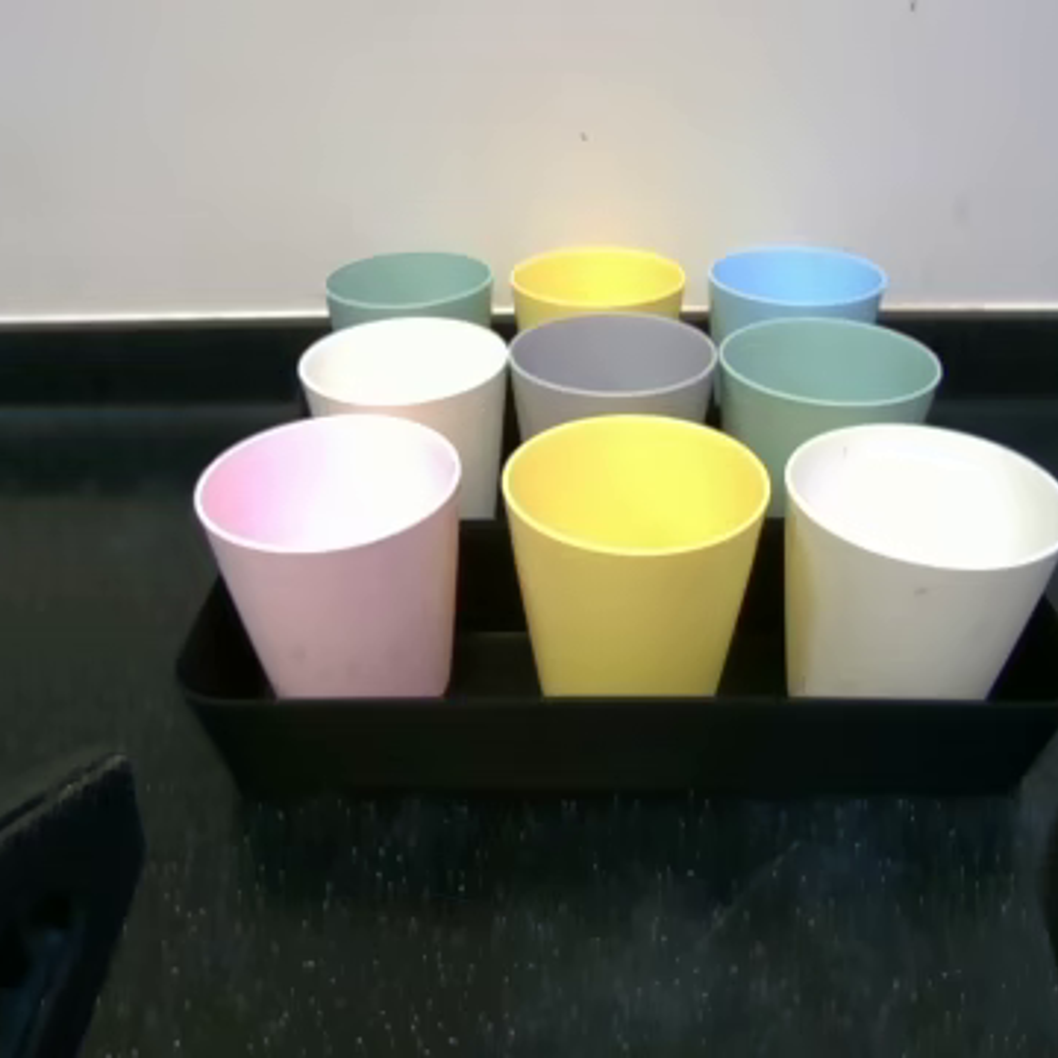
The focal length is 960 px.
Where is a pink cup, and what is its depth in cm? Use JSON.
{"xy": [333, 551], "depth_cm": 23.7}
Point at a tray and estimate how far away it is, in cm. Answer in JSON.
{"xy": [621, 745], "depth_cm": 26.9}
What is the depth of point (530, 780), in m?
0.28
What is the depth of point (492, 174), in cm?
45.0
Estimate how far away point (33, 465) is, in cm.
46.5
